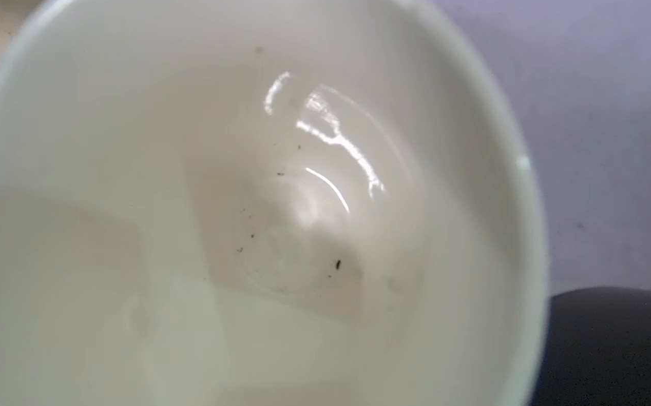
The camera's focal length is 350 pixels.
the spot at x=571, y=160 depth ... 144 mm.
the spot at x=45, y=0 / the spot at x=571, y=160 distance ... 238 mm.
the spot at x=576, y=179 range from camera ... 144 mm.
